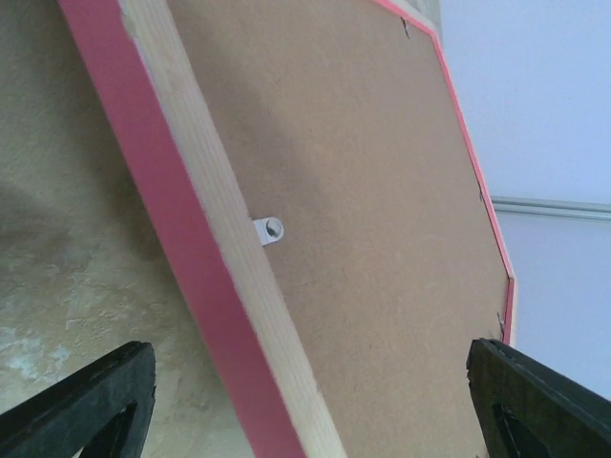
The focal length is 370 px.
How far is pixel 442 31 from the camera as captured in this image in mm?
554

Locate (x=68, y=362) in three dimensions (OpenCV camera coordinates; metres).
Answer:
(-0.077, 0.043, 0.119)

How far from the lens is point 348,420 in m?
0.13

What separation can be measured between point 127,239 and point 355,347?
95 mm

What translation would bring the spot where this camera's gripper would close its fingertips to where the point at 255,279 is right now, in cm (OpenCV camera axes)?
(-1.5, -2.1, 0.1)

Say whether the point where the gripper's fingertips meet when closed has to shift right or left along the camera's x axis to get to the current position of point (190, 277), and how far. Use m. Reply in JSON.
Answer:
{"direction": "left", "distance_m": 0.031}

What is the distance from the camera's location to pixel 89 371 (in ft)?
0.24

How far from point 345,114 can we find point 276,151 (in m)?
0.07

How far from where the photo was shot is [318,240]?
14.6 centimetres

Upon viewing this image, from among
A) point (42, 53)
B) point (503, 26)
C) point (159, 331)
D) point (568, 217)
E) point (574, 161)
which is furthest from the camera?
point (568, 217)

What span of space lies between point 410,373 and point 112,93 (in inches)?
6.56

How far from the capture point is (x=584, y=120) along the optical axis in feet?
2.00

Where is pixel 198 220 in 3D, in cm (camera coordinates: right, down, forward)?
(-2.6, -0.2, 8.9)

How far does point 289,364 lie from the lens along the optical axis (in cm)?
10.0

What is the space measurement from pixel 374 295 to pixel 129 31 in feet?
0.44

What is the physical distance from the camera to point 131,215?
13.3cm

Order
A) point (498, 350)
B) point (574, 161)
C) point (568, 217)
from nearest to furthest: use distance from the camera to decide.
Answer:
point (498, 350)
point (574, 161)
point (568, 217)

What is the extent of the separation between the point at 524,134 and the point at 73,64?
74.7 centimetres

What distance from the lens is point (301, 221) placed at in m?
0.14

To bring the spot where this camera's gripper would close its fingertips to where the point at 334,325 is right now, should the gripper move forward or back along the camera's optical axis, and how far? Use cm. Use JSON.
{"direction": "forward", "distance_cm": 4.5}

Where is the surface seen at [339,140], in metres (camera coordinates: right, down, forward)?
(0.016, -0.043, 0.180)

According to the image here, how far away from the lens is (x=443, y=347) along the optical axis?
221 mm

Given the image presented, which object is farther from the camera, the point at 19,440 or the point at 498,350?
the point at 498,350

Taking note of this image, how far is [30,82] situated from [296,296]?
99mm

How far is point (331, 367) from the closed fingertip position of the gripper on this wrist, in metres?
0.04

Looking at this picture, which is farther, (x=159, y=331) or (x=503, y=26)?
(x=503, y=26)
